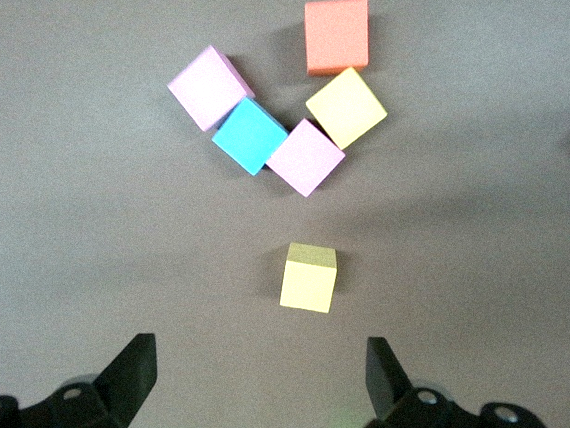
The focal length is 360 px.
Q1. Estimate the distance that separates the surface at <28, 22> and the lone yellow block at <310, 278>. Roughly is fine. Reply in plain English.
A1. approx 45 cm

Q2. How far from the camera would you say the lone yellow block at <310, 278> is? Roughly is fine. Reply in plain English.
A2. 42 cm or so.

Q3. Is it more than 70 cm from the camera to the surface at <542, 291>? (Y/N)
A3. N

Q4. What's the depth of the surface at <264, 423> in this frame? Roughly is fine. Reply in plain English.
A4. 56 cm from the camera.

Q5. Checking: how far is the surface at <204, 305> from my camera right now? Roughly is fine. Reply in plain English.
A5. Depth: 51 cm.

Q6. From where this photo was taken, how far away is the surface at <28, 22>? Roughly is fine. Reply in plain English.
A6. It's 43 cm away.

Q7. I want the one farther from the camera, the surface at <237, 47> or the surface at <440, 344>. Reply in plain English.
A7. The surface at <440, 344> lies farther out.

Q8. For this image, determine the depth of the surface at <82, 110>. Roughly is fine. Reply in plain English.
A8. It's roughly 45 cm from the lens.

